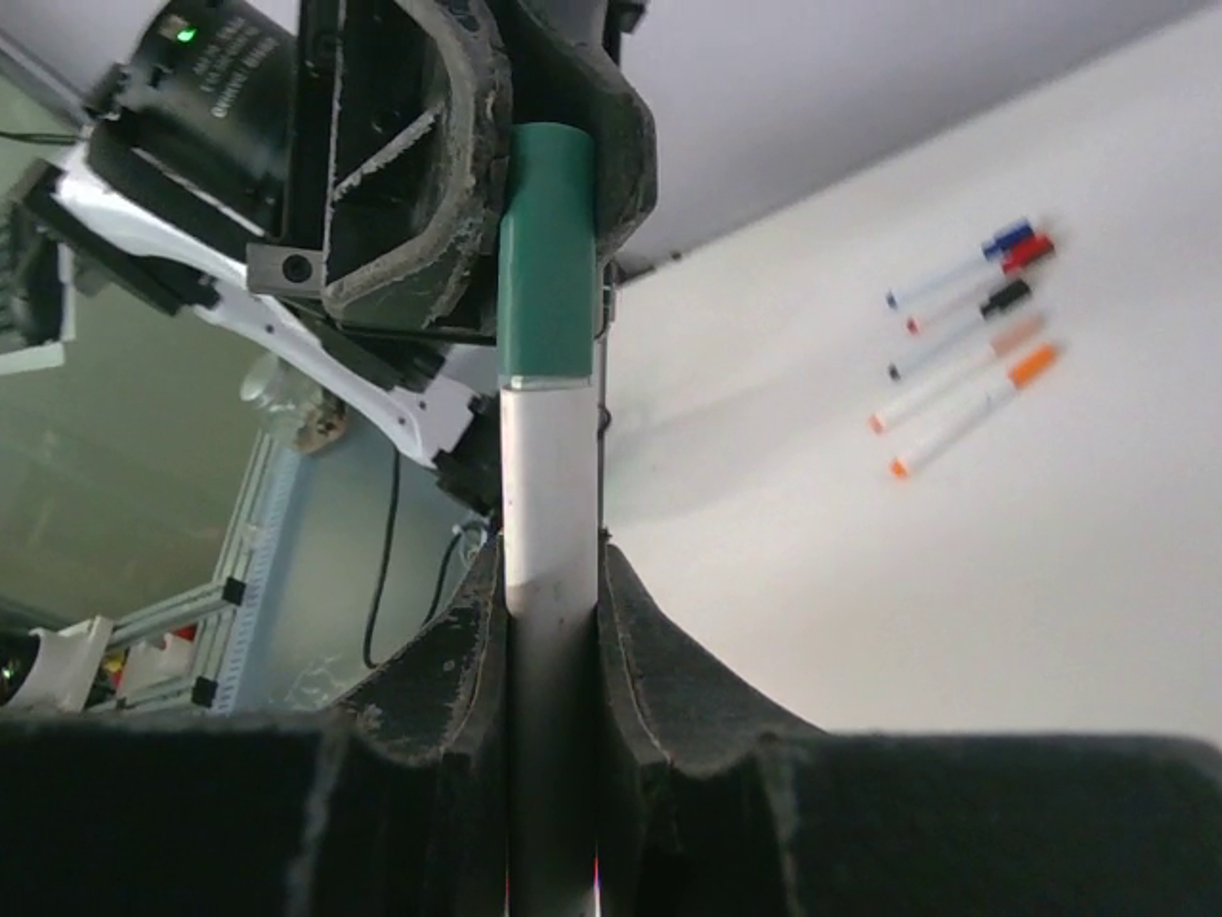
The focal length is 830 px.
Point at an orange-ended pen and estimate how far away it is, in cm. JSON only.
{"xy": [1022, 373], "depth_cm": 52.8}
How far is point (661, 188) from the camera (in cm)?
80.8
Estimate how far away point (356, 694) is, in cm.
8.1
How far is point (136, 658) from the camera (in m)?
1.040
